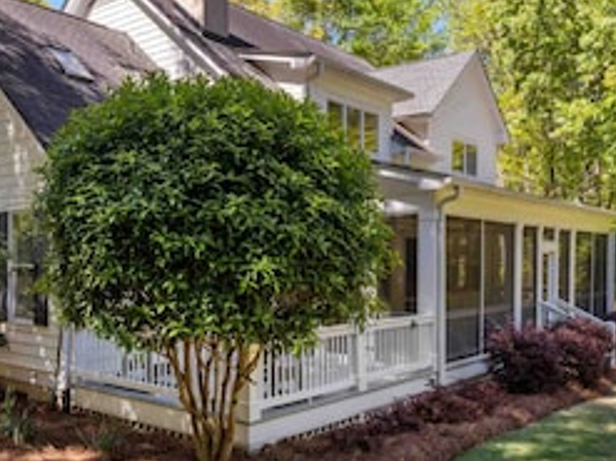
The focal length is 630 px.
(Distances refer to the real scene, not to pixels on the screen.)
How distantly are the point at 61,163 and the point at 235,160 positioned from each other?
1.84m

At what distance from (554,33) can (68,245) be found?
22.5 m

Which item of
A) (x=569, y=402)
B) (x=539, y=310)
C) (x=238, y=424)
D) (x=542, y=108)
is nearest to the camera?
(x=238, y=424)

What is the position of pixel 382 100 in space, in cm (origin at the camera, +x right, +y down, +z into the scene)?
(158, -277, 1381)

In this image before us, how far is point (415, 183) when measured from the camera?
374 inches

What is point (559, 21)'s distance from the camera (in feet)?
77.8

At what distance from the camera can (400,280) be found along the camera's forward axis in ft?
43.1

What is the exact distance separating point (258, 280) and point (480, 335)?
7788mm

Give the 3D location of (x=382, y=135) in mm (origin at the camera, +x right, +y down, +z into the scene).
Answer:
(1618, -2054, 14048)

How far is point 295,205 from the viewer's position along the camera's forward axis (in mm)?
5584

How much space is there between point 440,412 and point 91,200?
5679mm

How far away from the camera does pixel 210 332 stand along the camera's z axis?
5.43m

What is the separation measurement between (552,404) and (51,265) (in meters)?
7.86

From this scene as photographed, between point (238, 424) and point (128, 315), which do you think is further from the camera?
point (238, 424)

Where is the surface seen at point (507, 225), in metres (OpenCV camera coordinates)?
(4.08, -0.06, 13.10)

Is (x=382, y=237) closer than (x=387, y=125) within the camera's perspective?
Yes

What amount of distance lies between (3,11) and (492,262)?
10357mm

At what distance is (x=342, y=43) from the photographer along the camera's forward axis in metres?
30.2

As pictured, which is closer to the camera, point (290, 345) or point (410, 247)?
point (290, 345)

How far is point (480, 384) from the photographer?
10.4 m

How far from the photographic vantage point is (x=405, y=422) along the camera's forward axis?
8.22 metres

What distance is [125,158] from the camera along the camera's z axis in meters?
5.59

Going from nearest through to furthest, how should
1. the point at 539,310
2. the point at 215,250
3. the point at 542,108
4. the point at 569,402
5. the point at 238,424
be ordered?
1. the point at 215,250
2. the point at 238,424
3. the point at 569,402
4. the point at 539,310
5. the point at 542,108
